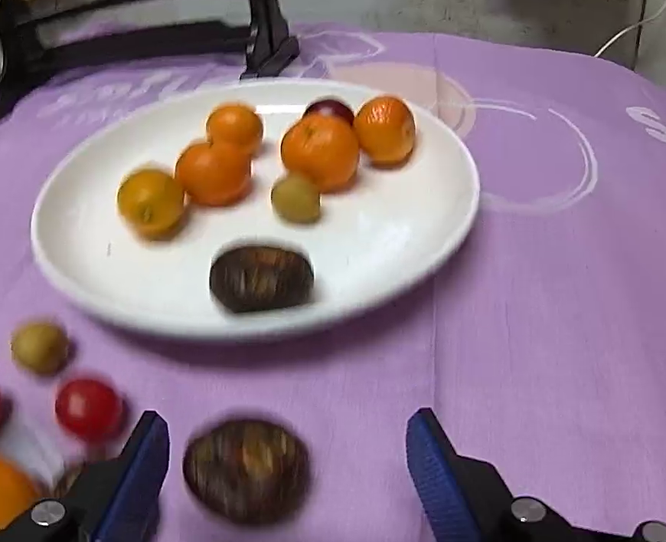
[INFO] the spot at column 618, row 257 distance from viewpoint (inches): 9.1
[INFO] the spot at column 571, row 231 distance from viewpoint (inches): 9.7
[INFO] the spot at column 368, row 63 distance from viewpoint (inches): 16.9
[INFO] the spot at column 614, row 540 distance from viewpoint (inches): 2.7
